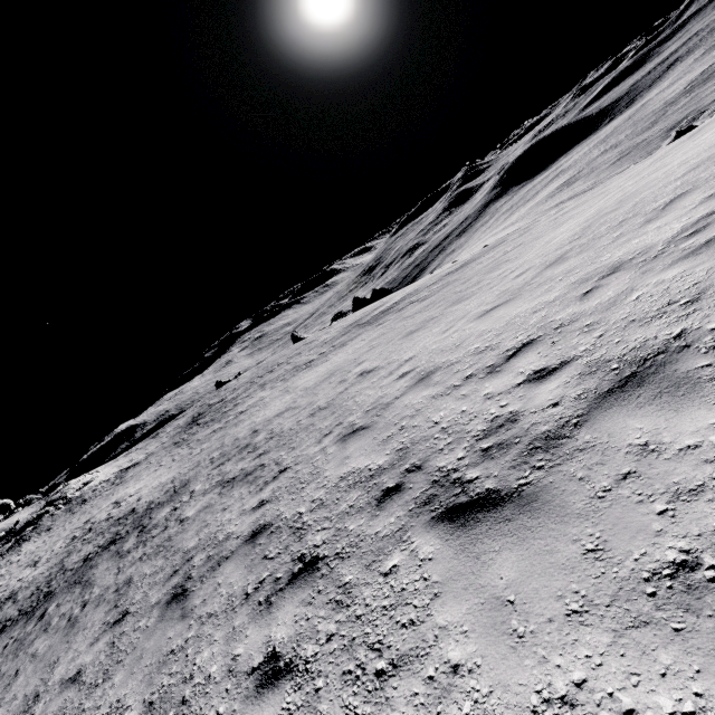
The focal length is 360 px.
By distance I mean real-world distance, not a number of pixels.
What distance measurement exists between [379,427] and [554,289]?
397cm

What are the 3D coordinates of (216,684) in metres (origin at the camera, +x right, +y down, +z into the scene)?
(-1.43, 3.32, 3.63)

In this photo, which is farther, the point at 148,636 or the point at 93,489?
the point at 93,489

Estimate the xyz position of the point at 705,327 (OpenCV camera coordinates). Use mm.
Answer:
(2848, -242, 2926)

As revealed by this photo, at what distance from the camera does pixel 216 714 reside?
329 cm

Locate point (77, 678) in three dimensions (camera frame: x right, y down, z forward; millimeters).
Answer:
(-4819, 5531, 6156)

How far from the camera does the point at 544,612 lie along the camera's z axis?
2.03 metres

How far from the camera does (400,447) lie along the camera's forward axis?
5.12 meters

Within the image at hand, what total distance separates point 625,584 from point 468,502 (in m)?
1.46

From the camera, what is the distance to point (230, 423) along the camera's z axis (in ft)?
72.7

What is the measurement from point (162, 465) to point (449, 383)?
26.8 m

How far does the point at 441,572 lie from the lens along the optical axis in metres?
2.80

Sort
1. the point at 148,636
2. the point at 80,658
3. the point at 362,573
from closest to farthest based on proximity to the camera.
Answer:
the point at 362,573 → the point at 148,636 → the point at 80,658

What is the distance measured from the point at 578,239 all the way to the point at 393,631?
28.7ft

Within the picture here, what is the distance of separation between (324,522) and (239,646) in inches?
61.2

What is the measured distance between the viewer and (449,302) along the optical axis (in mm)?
12648

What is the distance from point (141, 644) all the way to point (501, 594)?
20.4ft

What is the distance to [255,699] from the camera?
10.2 ft

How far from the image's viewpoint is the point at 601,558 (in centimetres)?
205

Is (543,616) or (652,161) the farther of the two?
(652,161)

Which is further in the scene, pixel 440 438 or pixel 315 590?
pixel 440 438

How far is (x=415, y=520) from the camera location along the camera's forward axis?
11.8ft

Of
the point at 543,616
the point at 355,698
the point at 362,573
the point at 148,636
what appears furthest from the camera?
the point at 148,636
